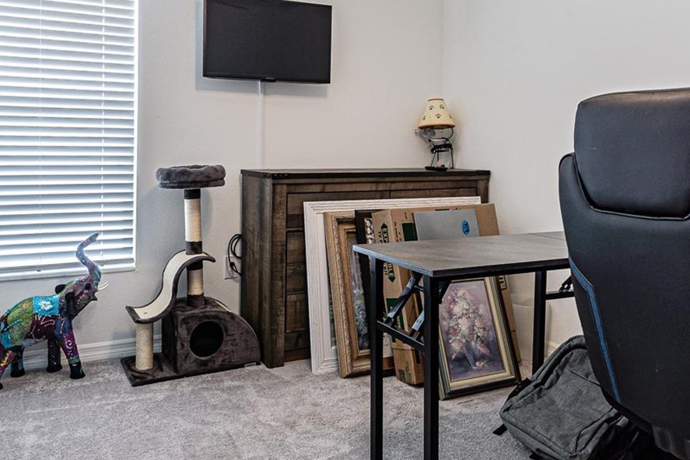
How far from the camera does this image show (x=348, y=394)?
2.87 meters

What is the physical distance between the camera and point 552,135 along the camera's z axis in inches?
130

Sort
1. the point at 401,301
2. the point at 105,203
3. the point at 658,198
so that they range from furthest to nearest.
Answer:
the point at 105,203 → the point at 401,301 → the point at 658,198

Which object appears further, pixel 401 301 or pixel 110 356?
pixel 110 356

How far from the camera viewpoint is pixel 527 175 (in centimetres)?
346

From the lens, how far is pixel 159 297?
308 cm

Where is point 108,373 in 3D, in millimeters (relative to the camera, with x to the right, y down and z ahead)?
(-1255, 750, 2911)

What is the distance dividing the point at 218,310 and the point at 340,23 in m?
1.98

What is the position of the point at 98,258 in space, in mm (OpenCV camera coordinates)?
(-1394, 162, 3032)

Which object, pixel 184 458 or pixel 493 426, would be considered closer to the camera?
pixel 184 458

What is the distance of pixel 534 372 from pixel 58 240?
2.49 meters

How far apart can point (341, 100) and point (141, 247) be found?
5.19 ft

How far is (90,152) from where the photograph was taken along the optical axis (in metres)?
2.93

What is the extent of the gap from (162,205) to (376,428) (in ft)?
5.77

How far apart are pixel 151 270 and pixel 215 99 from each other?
1.08 metres

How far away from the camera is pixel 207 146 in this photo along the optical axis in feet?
10.6

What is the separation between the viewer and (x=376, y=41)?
3726 mm

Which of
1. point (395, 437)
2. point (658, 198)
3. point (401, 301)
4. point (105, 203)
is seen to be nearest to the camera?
point (658, 198)

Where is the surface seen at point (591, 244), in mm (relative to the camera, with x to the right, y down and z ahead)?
(609, 26, 1516)

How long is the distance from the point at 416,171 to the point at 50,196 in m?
2.14

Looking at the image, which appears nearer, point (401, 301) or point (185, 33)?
point (401, 301)

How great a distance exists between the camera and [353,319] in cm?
313

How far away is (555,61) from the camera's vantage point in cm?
322
